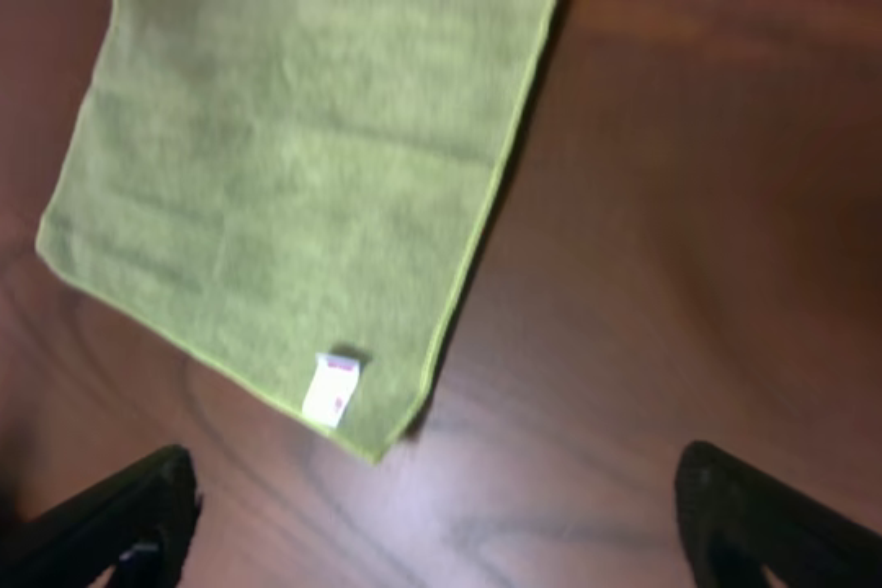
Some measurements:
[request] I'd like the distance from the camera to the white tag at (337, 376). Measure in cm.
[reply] About 26.0 cm.
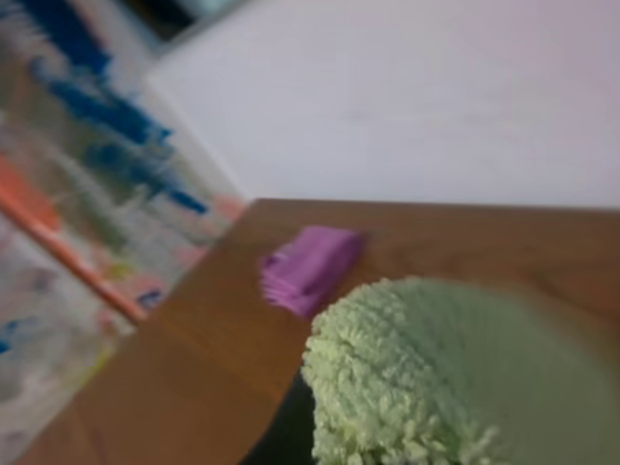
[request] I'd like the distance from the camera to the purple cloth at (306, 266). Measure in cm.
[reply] About 65.3 cm.
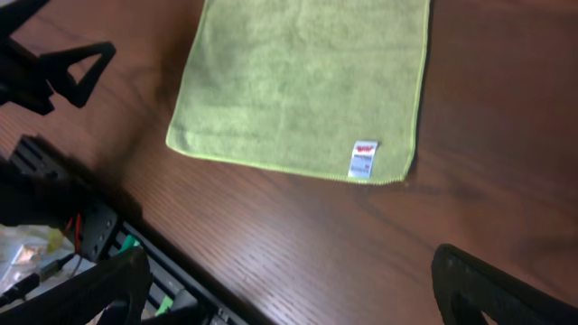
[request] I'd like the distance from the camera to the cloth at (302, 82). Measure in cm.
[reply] About 34.2 cm.
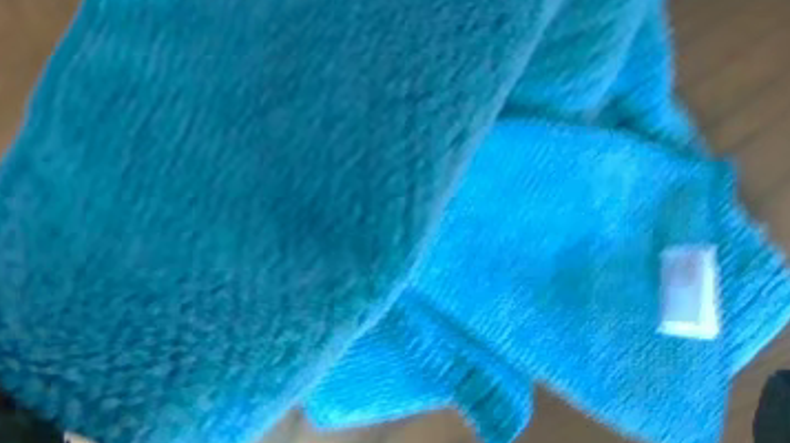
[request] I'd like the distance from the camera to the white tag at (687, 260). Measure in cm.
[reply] About 19.5 cm.
